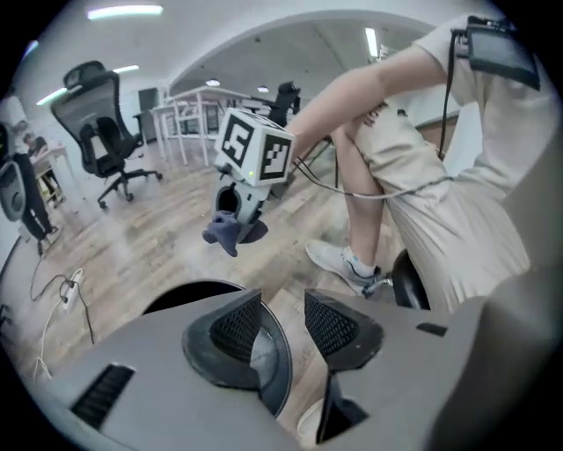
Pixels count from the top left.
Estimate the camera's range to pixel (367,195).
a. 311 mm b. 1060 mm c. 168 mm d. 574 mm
a. 311 mm
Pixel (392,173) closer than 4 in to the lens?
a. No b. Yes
a. No
